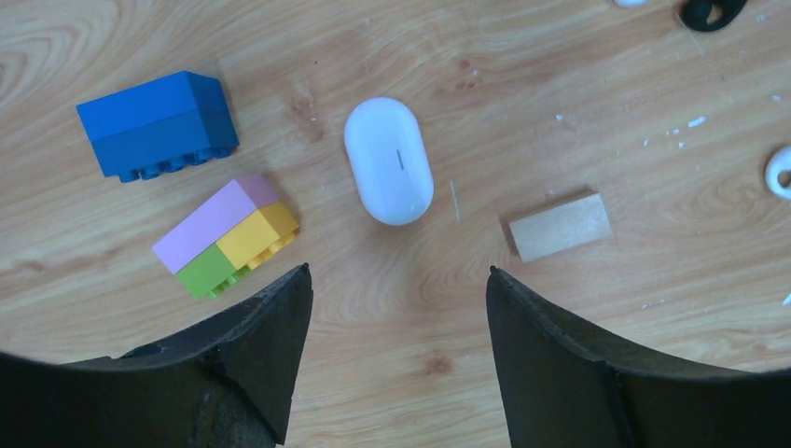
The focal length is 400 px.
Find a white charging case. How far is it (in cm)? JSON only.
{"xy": [391, 170], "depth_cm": 20.5}
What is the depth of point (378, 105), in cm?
20.3
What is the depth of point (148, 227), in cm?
25.0
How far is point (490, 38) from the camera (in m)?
0.210
